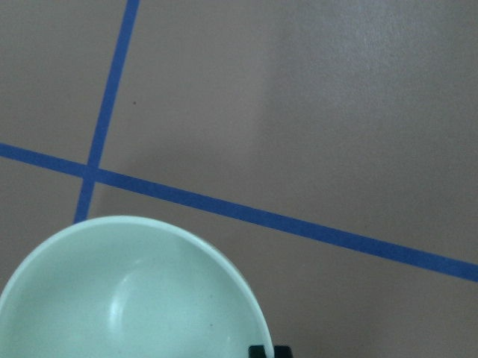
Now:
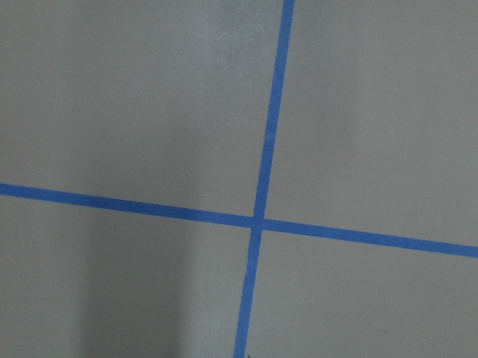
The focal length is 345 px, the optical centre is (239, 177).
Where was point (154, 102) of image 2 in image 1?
out of view
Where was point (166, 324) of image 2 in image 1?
out of view
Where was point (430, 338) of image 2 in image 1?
out of view
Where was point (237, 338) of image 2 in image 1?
out of view
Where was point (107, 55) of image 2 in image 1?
out of view
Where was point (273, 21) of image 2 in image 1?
out of view
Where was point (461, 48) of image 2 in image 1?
out of view
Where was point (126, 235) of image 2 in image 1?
out of view
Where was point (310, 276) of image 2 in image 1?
out of view
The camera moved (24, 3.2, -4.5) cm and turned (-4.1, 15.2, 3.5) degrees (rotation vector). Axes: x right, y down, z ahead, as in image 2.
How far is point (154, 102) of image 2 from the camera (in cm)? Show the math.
Match in image 1: out of view, so can't triangulate
Estimated depth ≈ 30.8 cm
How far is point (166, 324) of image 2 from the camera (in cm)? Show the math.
Match in image 1: out of view, so can't triangulate
Estimated depth ≈ 30.8 cm
